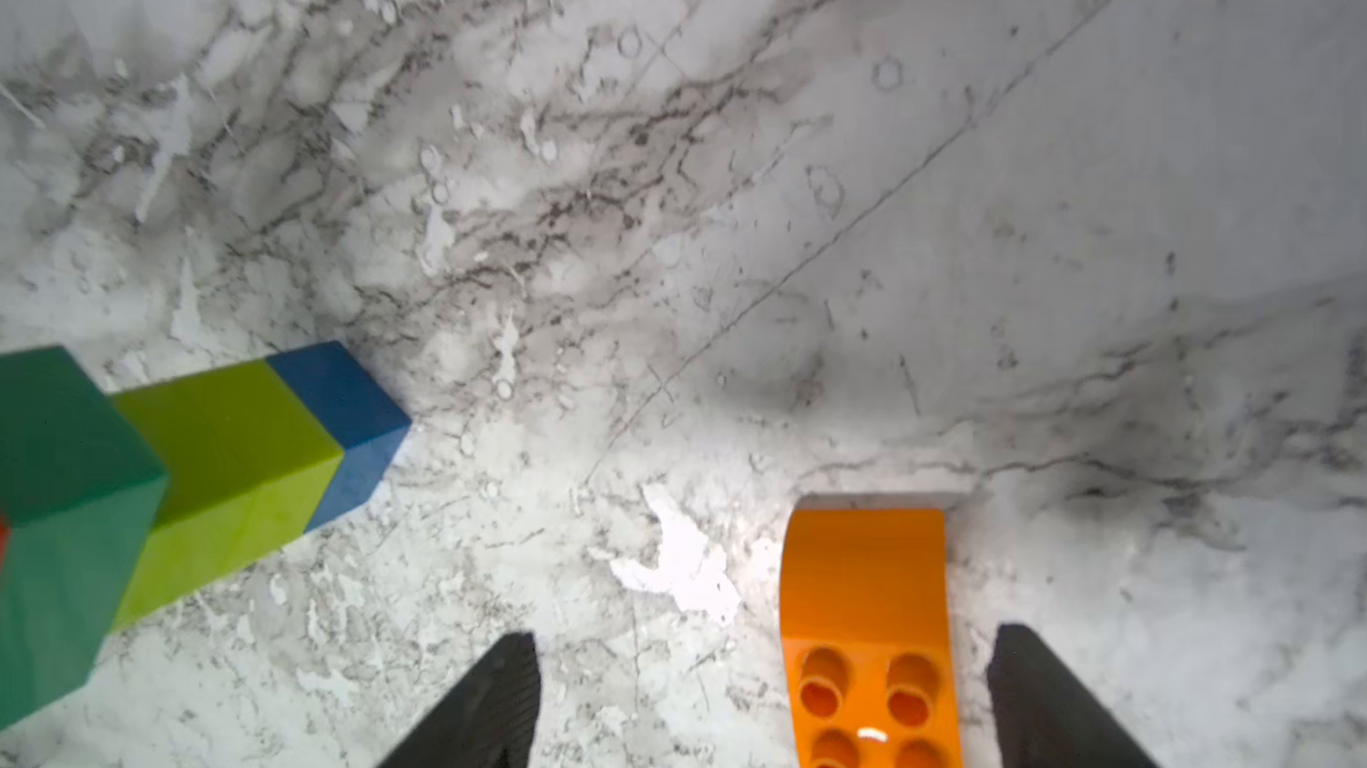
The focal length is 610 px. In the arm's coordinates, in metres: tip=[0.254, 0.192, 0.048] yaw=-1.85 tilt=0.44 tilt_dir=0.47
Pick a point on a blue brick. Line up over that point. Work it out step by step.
Blue brick: at (324, 378)
Going straight down, the gripper lands at: (805, 582)
Offset right in the image ≈ -0.130 m
Offset up in the image ≈ 0.028 m
Image right, in the arm's axes = (cos(yaw), sin(yaw)) = (cos(-1.85), sin(-1.85)) = (-0.276, -0.961)
Image up, in the arm's axes = (-sin(yaw), cos(yaw)) = (0.961, -0.276)
Move = offset right × image right + offset up × image up = -0.130 × (-0.276, -0.961) + 0.028 × (0.961, -0.276) = (0.063, 0.117) m
New position = tip + move = (0.254, 0.192) + (0.063, 0.117) = (0.317, 0.309) m
Length of the move = √(0.063² + 0.117²) = 0.133 m
Lined up before moving (within 0.02 m)? 0.133 ≥ 0.02, so no
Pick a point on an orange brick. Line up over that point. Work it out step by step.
Orange brick: at (865, 560)
Going straight down, the gripper lands at: (805, 582)
Offset right in the image ≈ 0.010 m
Offset up in the image ≈ 0.004 m
Image right, in the arm's axes = (cos(yaw), sin(yaw)) = (cos(-1.85), sin(-1.85)) = (-0.276, -0.961)
Image up, in the arm's axes = (-sin(yaw), cos(yaw)) = (0.961, -0.276)
Move = offset right × image right + offset up × image up = 0.010 × (-0.276, -0.961) + 0.004 × (0.961, -0.276) = (0.001, -0.011) m
New position = tip + move = (0.254, 0.192) + (0.001, -0.011) = (0.255, 0.181) m
Length of the move = √(0.001² + (-0.011)²) = 0.011 m
Lined up before moving (within 0.02 m)? 0.011 < 0.02, so yes
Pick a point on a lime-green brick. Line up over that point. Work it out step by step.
Lime-green brick: at (251, 458)
Going straight down, the gripper lands at: (805, 582)
Offset right in the image ≈ -0.120 m
Offset up in the image ≈ 0.018 m
Image right, in the arm's axes = (cos(yaw), sin(yaw)) = (cos(-1.85), sin(-1.85)) = (-0.276, -0.961)
Image up, in the arm's axes = (-sin(yaw), cos(yaw)) = (0.961, -0.276)
Move = offset right × image right + offset up × image up = -0.120 × (-0.276, -0.961) + 0.018 × (0.961, -0.276) = (0.050, 0.110) m
New position = tip + move = (0.254, 0.192) + (0.050, 0.110) = (0.304, 0.302) m
Length of the move = √(0.050² + 0.110²) = 0.121 m
Lined up before moving (within 0.02 m)? 0.121 ≥ 0.02, so no
